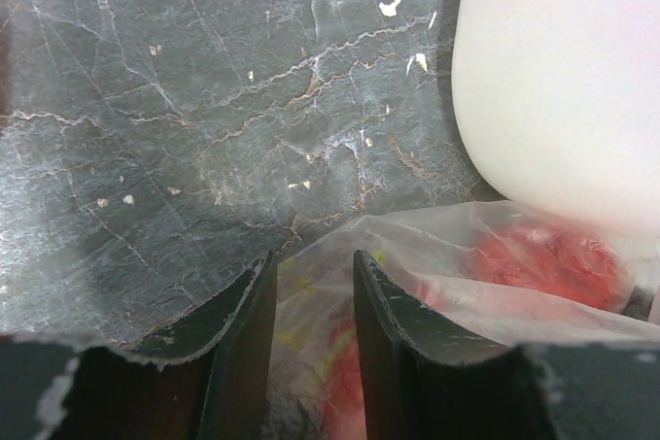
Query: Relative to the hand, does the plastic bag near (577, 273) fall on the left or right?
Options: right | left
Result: right
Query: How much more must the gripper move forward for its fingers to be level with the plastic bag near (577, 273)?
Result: 6 mm
